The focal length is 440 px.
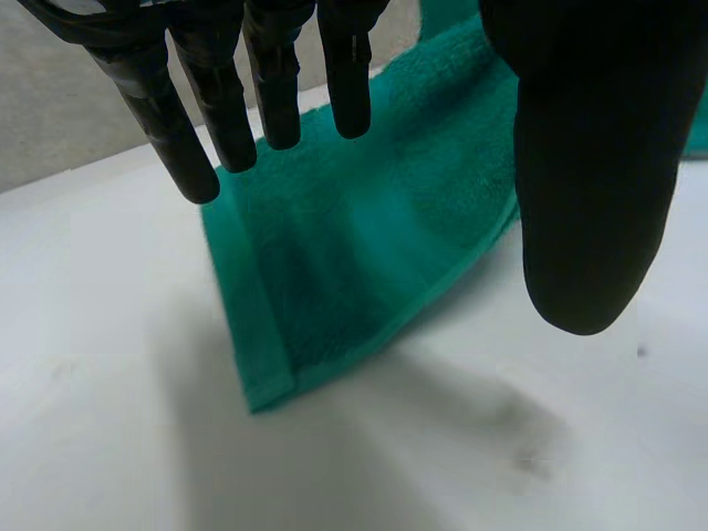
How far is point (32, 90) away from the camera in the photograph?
0.551 meters

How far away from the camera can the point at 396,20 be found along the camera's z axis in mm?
799

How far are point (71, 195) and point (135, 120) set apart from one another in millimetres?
218

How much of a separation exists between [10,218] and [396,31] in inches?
27.16

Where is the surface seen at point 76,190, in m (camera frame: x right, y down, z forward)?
(-0.302, -0.085, 0.468)

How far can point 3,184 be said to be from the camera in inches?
22.33

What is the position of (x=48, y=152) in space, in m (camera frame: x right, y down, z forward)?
(-0.415, -0.158, 0.582)

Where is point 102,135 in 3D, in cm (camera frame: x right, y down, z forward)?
(-35.7, -18.9, 60.9)

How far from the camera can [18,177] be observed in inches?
22.56

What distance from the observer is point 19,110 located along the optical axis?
551 mm

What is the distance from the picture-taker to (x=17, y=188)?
0.568 m

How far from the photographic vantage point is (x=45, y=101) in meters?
0.562

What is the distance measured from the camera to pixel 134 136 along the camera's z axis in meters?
0.631

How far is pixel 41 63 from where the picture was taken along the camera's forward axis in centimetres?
54.7
